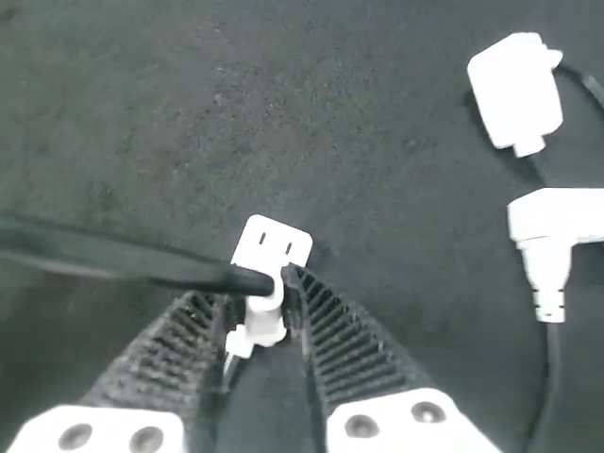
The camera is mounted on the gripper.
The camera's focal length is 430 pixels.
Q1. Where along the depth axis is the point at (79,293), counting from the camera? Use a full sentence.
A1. The range from the camera to the point at (79,293) is 192 mm.

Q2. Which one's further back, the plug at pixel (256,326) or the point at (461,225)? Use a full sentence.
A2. Of the plug at pixel (256,326) and the point at (461,225), the more remote from the camera is the point at (461,225).

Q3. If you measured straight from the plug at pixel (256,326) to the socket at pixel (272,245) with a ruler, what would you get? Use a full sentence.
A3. The distance separating the plug at pixel (256,326) and the socket at pixel (272,245) is roughly 64 mm.

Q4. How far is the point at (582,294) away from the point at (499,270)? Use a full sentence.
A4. The actual distance between the point at (582,294) and the point at (499,270) is close to 40 mm.

